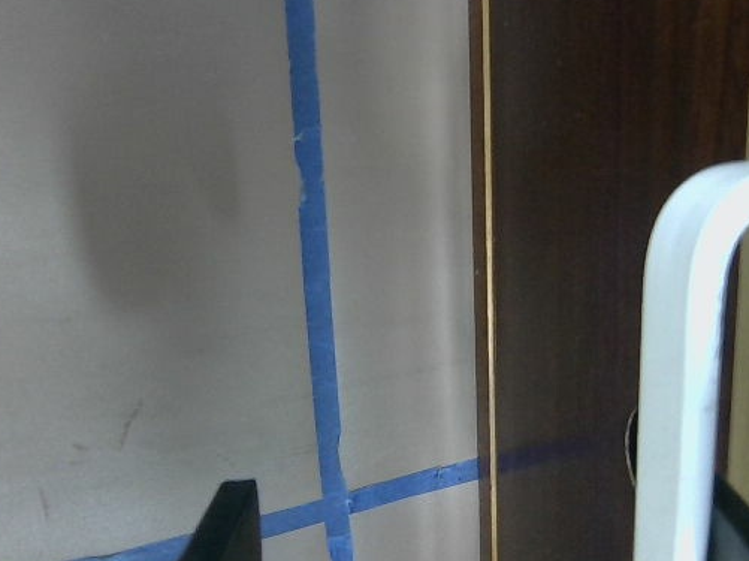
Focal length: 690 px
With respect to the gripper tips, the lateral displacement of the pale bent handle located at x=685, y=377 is 0.035m right.
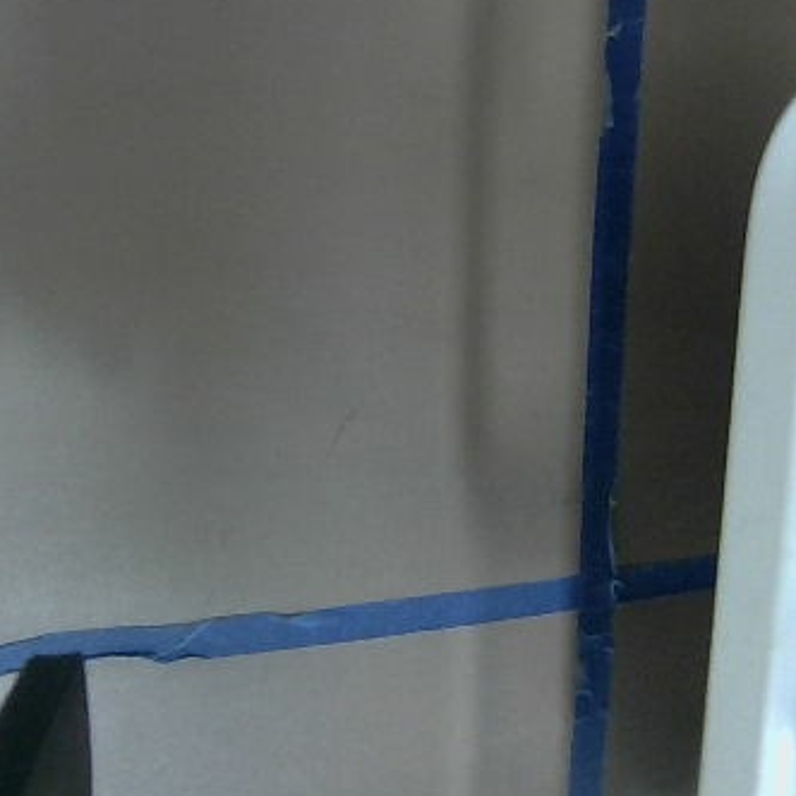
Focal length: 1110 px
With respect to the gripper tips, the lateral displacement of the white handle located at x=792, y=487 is 0.053m right.
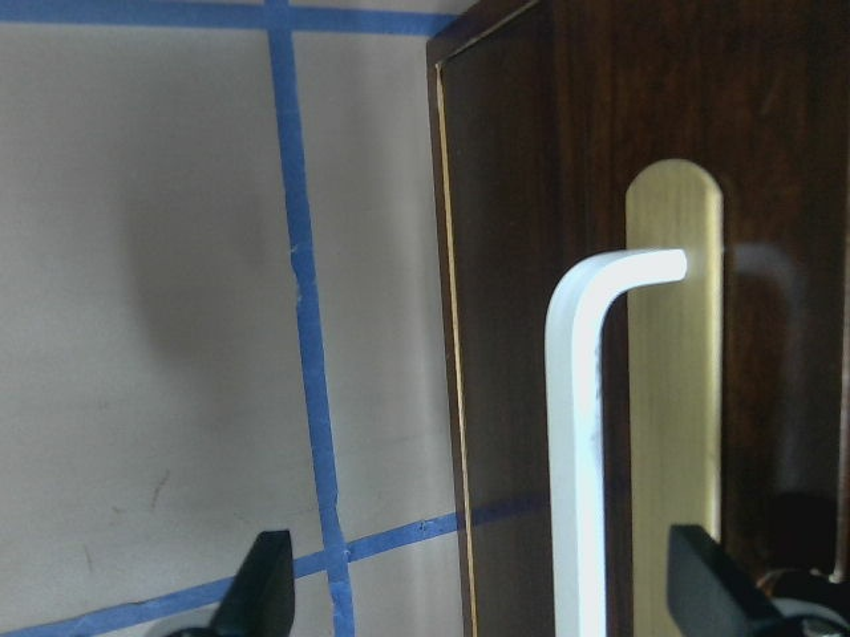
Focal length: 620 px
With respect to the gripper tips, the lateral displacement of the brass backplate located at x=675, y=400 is 0.049m right.
